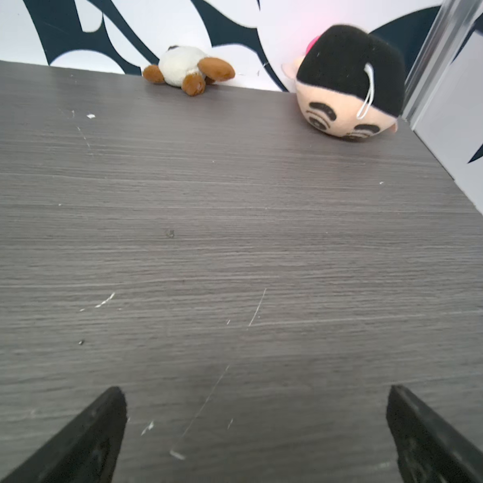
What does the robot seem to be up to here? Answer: The gripper is open and empty over the surface, possibly about to reach for one of the soft toys, but the exact task isn't clear.
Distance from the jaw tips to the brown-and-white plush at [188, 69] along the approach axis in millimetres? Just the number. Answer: 320
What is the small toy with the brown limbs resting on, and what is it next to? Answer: It is resting on the grey wood-grain surface, next to the patterned white panel at the back.
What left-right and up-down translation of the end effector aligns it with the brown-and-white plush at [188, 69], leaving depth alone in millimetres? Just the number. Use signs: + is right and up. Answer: -80, 118
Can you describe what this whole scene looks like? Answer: A scuffed grey wood-grain surface fills most of the view, with two soft toys at its far edge: a small white and brown one, and a cartoon-like head with black on top and a white loop. Behind them is a white panel with bold dark curved shapes, and a metallic post stands at the right where another panel begins. Two dark gripper fingers poke in at the bottom corners.
